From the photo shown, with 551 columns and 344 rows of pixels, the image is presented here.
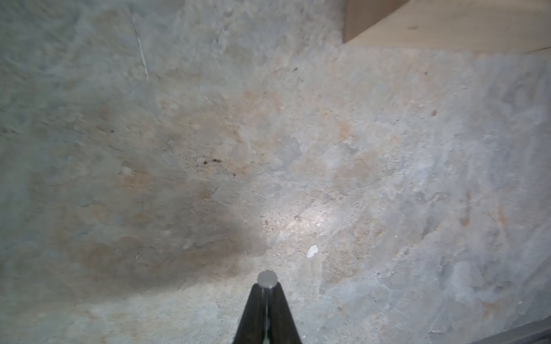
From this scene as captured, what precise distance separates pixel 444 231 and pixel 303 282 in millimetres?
122

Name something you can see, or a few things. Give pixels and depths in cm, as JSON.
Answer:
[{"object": "nail", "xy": [267, 280], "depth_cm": 8.9}]

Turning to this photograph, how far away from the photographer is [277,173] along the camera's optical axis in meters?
0.11

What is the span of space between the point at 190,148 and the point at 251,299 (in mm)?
71

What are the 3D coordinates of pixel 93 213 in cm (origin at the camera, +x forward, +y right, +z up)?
(9.2, -8.3, -1.5)

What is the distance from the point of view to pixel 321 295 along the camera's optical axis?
13.7 cm

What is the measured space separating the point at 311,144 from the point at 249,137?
0.118 feet

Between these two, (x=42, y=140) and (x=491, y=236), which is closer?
(x=42, y=140)

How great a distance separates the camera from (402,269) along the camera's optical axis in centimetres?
15.1

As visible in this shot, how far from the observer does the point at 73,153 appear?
8.5 cm

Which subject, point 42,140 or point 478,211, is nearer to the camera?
point 42,140

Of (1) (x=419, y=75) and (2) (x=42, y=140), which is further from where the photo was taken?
(1) (x=419, y=75)

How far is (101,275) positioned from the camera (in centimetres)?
9.8

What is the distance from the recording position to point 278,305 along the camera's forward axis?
7.5 centimetres

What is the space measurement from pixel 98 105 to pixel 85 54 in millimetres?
19

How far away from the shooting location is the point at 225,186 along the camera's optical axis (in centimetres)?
10.4

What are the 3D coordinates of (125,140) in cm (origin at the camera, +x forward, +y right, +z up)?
(8.9, -6.5, 1.7)

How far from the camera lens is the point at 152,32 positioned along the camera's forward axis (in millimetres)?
83
